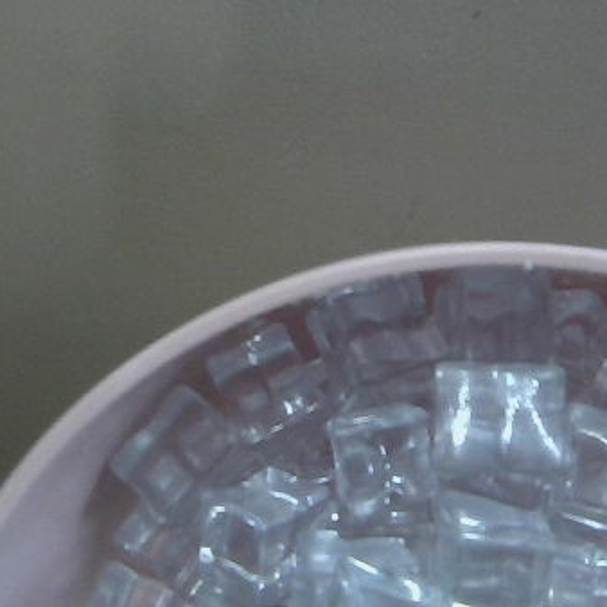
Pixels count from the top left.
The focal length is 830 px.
Question: Would shoving the round pink bowl at x=27, y=561 rightward bring it closer to the middle of the picture?
Answer: Yes.

Question: If I poke the round pink bowl at x=27, y=561 on its right side, will it slide toward the centre of the photo?
Answer: No.

